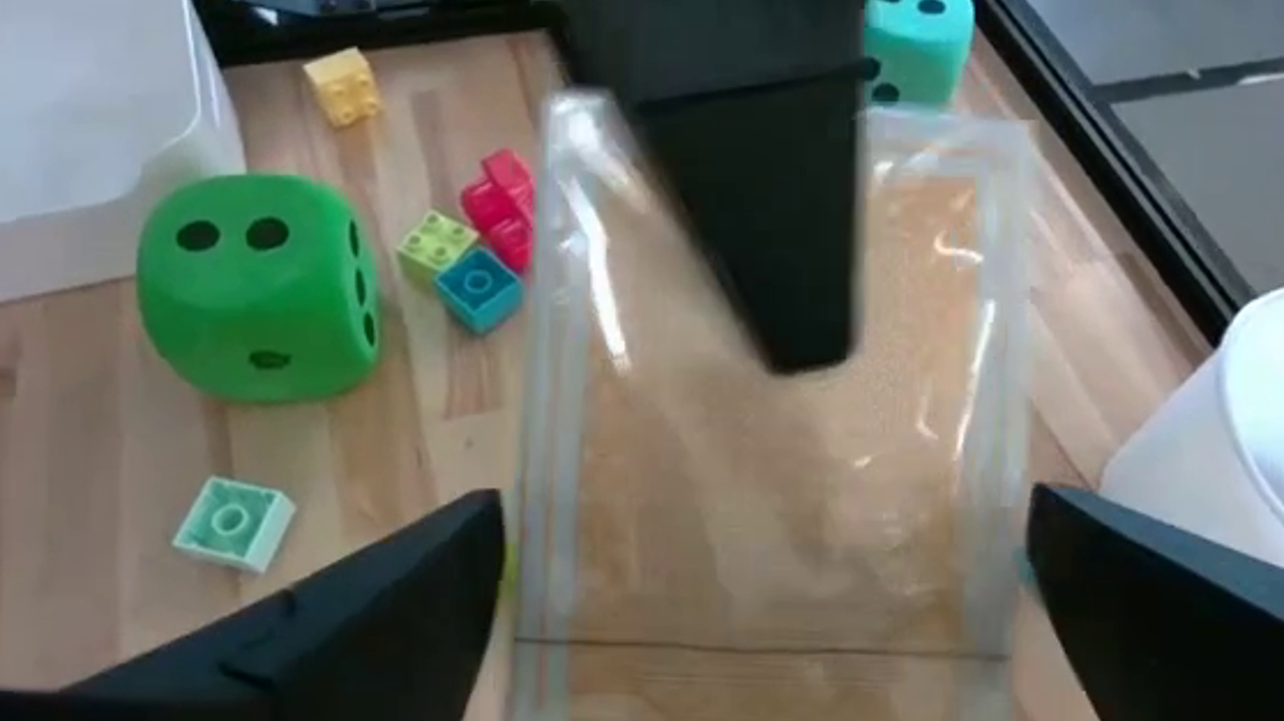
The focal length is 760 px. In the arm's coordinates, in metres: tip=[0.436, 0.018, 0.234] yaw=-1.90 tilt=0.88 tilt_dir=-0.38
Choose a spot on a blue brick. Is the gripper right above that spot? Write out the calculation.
Blue brick: at (478, 286)
Spot straight below the gripper: (790, 530)
Gap right in the image ≈ -0.122 m
Gap up in the image ≈ 0.210 m
Image right, in the arm's axes = (cos(yaw), sin(yaw)) = (cos(-1.90), sin(-1.90)) = (-0.323, -0.946)
Image up, in the arm's axes = (-sin(yaw), cos(yaw)) = (0.946, -0.323)
Move = gap right × image right + gap up × image up = -0.122 × (-0.323, -0.946) + 0.210 × (0.946, -0.323) = (0.238, 0.048) m
Goal = tip + move = (0.436, 0.018) + (0.238, 0.048) = (0.674, 0.066) m
Length of the move = √(0.238² + 0.048²) = 0.243 m
Lined up (within 0.02 m)? 0.243 ≥ 0.02, so no
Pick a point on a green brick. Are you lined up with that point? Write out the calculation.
Green brick: at (436, 243)
Spot straight below the gripper: (790, 530)
Gap right in the image ≈ -0.146 m
Gap up in the image ≈ 0.232 m
Image right, in the arm's axes = (cos(yaw), sin(yaw)) = (cos(-1.90), sin(-1.90)) = (-0.323, -0.946)
Image up, in the arm's axes = (-sin(yaw), cos(yaw)) = (0.946, -0.323)
Move = gap right × image right + gap up × image up = -0.146 × (-0.323, -0.946) + 0.232 × (0.946, -0.323) = (0.267, 0.063) m
Goal = tip + move = (0.436, 0.018) + (0.267, 0.063) = (0.703, 0.081) m
Length of the move = √(0.267² + 0.063²) = 0.274 m
Lined up (within 0.02 m)? 0.274 ≥ 0.02, so no
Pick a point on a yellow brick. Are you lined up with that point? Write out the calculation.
Yellow brick: at (340, 74)
Spot straight below the gripper: (790, 530)
Gap right in the image ≈ -0.218 m
Gap up in the image ≈ 0.343 m
Image right, in the arm's axes = (cos(yaw), sin(yaw)) = (cos(-1.90), sin(-1.90)) = (-0.323, -0.946)
Image up, in the arm's axes = (-sin(yaw), cos(yaw)) = (0.946, -0.323)
Move = gap right × image right + gap up × image up = -0.218 × (-0.323, -0.946) + 0.343 × (0.946, -0.323) = (0.395, 0.095) m
Goal = tip + move = (0.436, 0.018) + (0.395, 0.095) = (0.831, 0.113) m
Length of the move = √(0.395² + 0.095²) = 0.406 m
Lined up (within 0.02 m)? 0.406 ≥ 0.02, so no
